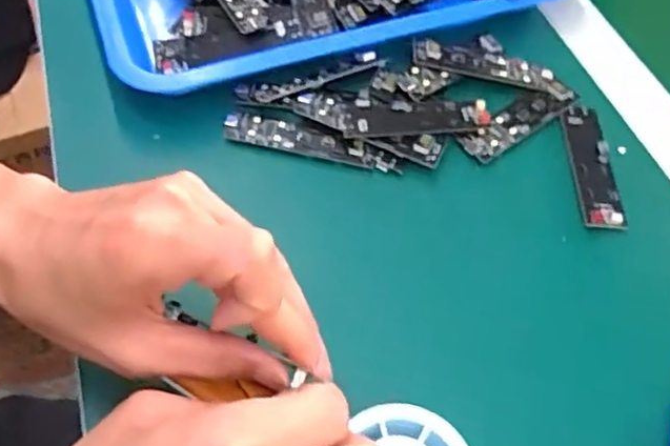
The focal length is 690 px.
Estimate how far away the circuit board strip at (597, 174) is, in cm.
41.4
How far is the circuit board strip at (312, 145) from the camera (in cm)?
41.9
